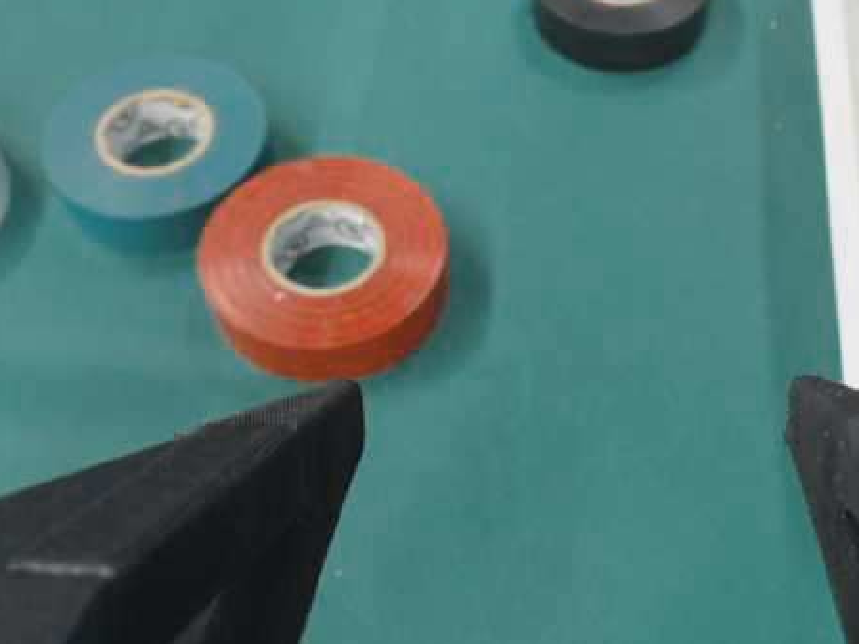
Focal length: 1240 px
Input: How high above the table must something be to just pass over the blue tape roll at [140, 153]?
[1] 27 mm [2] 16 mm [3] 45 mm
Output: 2
